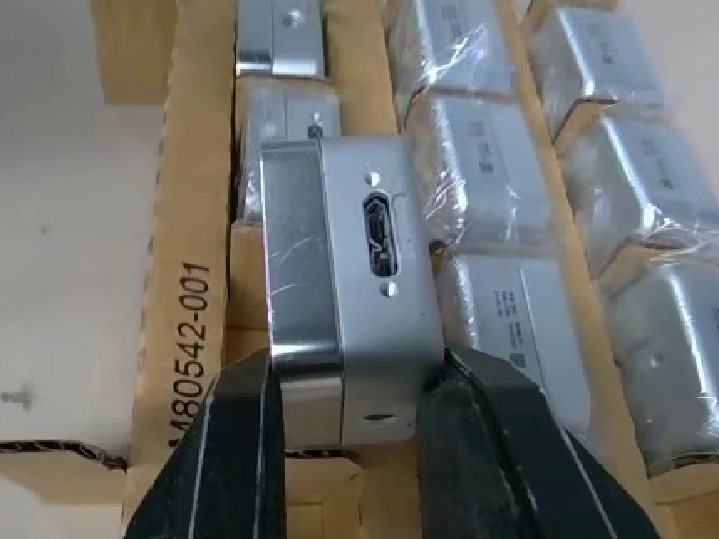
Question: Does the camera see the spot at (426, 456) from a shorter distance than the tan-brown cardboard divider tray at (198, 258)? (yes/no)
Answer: Yes.

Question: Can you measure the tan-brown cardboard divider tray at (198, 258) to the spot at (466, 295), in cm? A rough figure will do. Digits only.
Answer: 6

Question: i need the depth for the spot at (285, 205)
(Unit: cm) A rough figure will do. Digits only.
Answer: 10

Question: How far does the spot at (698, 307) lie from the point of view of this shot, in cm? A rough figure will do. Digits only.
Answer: 15

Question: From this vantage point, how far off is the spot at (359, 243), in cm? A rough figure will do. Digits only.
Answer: 9

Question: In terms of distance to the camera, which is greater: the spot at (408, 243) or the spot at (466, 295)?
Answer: spot at (466, 295)

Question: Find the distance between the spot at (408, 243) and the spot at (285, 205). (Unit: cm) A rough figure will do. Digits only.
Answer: 2

